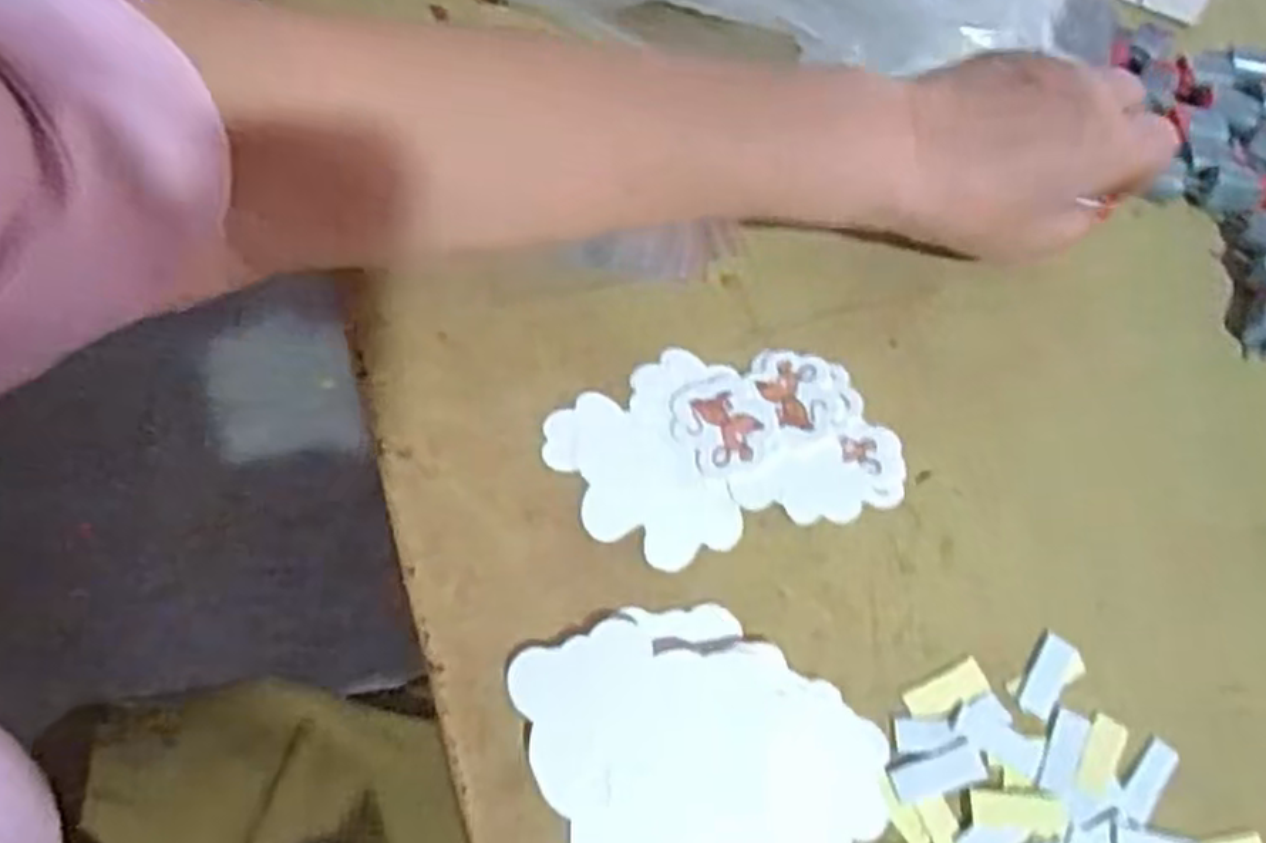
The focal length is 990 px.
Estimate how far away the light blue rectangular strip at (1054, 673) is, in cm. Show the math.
Opposite edges: (1071, 645), (1024, 716)
Real size: about 2.8 cm
Size in pixels = sqrt((1071 - 1024)^2 + (716 - 645)^2) = 85 px
Depth = focal length * real size / size in pixels = 990 * 2.8 / 85 = 32.6 cm
